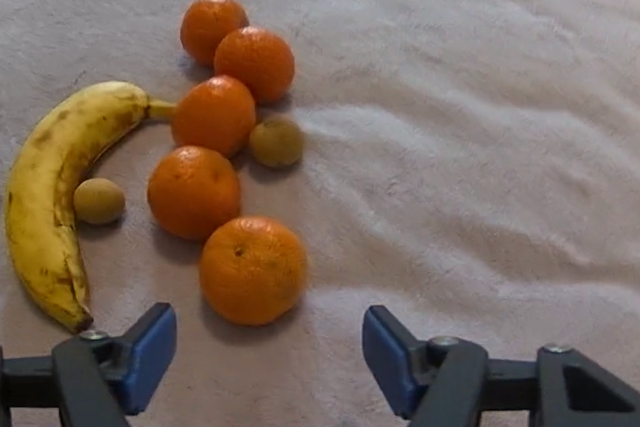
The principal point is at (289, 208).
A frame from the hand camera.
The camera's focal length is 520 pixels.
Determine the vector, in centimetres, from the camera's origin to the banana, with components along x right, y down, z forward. (-9.7, -4.5, 27.6)
